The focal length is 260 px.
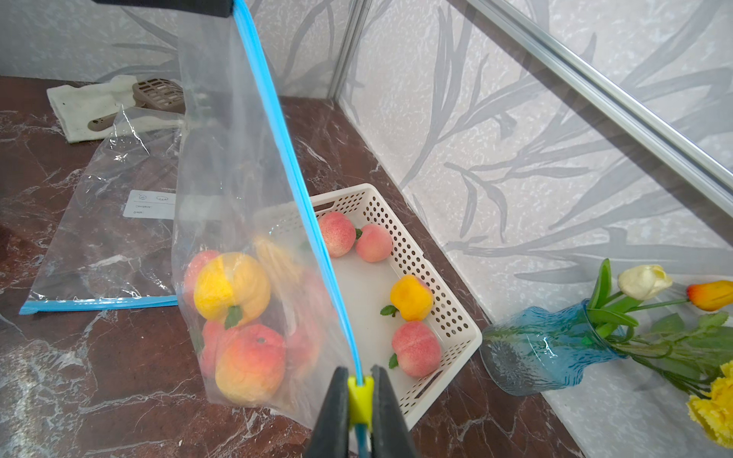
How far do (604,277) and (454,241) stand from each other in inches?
11.96

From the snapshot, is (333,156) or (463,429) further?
(333,156)

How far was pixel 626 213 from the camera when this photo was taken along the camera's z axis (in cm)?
40.5

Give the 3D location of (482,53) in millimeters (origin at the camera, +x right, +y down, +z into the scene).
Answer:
(248, -329, 511)

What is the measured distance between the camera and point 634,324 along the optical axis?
0.325 meters

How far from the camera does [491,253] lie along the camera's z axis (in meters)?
0.581

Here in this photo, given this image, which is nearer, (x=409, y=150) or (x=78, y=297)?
(x=78, y=297)

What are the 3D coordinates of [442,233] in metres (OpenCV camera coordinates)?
(0.218, 0.007, 0.664)

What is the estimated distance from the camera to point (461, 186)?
605 mm

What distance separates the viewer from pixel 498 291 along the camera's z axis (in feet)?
1.917

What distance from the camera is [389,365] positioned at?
416 mm

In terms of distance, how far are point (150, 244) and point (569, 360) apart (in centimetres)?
66.6

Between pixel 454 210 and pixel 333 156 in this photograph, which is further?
pixel 333 156

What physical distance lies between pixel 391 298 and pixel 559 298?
33.1 centimetres

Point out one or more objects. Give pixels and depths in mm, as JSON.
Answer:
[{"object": "yellow slider", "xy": [360, 392], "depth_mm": 80}]

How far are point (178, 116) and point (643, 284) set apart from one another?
778 mm

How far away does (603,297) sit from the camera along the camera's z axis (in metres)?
0.370

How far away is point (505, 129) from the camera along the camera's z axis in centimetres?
50.9
